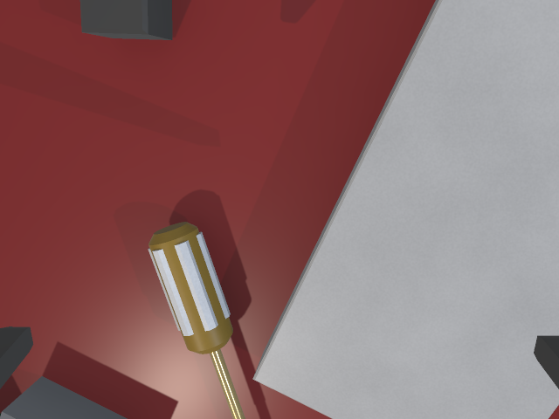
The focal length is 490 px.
Query: Lining up with the surface at (350, 101) — what's the left/right and up/down move for the gripper in cm?
Result: right 2.3 centimeters, then up 3.7 centimeters
Query: Would you say the box near (440, 236) is left or right of the gripper?
Result: right
Query: Robot, how far are your fingertips from the cube near (127, 18) in cm?
Result: 11.2 centimeters
Query: So if I just push forward from here, do I pass within 2 centimeters of the screwdriver near (195, 298)? Write 1 for yes and 0 for no.
Result: 0
